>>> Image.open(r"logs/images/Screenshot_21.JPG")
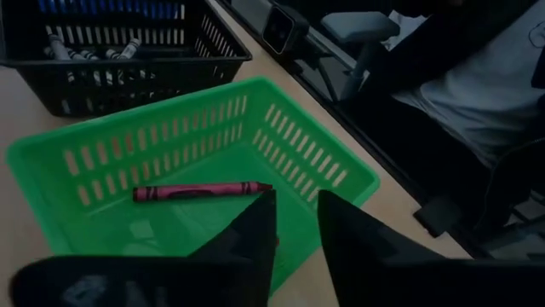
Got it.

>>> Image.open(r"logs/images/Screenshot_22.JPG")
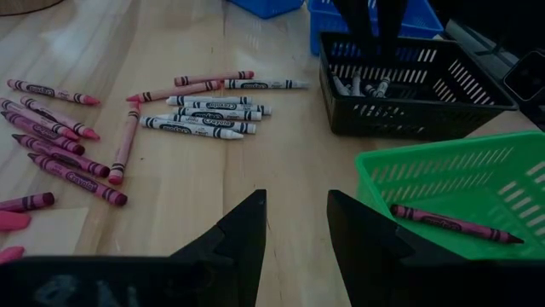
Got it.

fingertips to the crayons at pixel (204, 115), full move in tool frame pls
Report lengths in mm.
75 millimetres left, 3 millimetres up and 158 millimetres forward
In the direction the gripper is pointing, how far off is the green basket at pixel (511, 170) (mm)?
97 millimetres
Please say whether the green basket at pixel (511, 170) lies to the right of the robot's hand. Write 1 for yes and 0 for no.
1
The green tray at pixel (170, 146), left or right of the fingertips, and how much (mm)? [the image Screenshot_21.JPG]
76 millimetres left
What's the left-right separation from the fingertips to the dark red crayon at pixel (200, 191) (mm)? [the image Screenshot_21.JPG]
59 millimetres left
